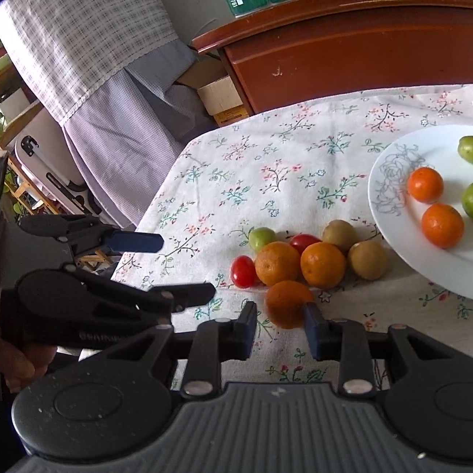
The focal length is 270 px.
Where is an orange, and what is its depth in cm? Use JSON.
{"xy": [441, 222], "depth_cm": 15.9}
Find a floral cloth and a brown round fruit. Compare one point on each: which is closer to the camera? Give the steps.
Floral cloth: at (290, 170), depth: about 29.3 cm
Brown round fruit: at (367, 257), depth: about 17.3 cm
Depths: 17.3 < 29.3
Answer: brown round fruit
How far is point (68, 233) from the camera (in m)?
0.163
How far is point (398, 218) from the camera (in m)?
0.194
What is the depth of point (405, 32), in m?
0.238
